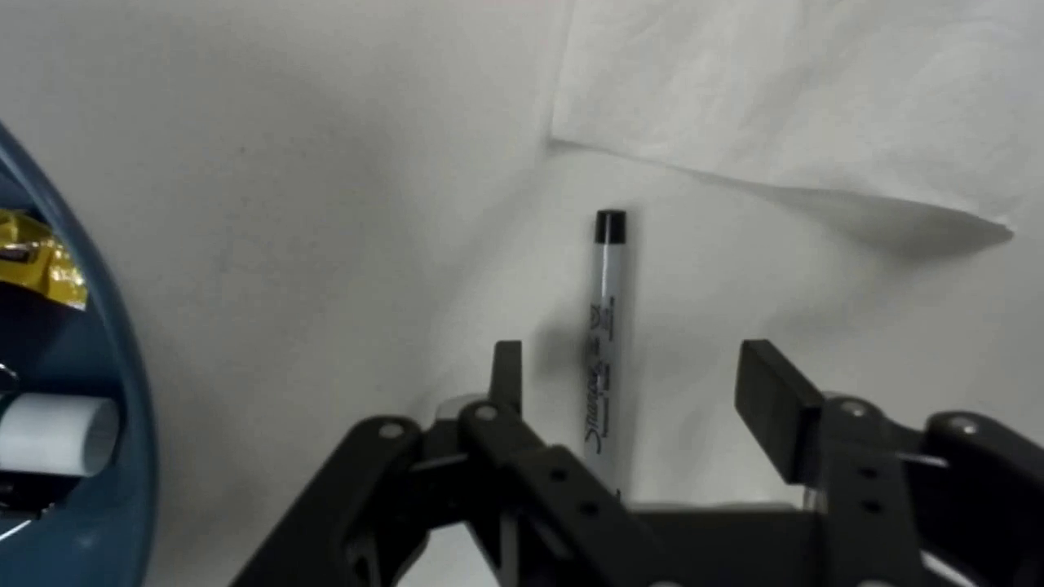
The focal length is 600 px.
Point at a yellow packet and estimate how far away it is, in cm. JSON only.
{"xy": [37, 267], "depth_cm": 13.3}
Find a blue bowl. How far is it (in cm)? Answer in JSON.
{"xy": [67, 347], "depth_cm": 14.8}
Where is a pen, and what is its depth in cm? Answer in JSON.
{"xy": [610, 225], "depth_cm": 16.9}
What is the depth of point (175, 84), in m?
0.15
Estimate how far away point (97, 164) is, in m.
0.15
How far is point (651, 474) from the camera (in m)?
0.20
